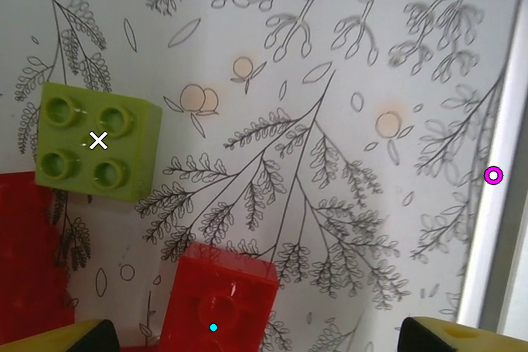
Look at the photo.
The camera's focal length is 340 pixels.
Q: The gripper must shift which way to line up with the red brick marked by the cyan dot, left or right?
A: left
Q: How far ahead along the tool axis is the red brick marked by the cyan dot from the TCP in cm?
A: 1.2 cm
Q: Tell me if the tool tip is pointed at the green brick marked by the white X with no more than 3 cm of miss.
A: no
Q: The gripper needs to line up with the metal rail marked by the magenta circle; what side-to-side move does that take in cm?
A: right by 8.6 cm
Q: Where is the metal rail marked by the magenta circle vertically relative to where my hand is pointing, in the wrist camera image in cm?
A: up by 3.0 cm
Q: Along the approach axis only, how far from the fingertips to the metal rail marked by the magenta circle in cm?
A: 4.7 cm
